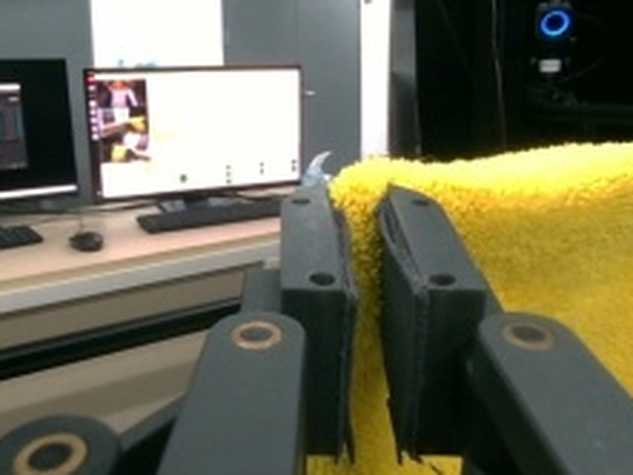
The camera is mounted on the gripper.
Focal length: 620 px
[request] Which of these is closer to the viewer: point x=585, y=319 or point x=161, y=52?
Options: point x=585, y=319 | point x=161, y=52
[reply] point x=585, y=319
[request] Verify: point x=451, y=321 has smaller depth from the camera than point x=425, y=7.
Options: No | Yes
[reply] Yes
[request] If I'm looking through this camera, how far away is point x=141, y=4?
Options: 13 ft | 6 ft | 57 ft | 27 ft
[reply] 13 ft
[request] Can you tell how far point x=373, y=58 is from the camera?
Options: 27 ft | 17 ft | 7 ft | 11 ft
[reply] 17 ft
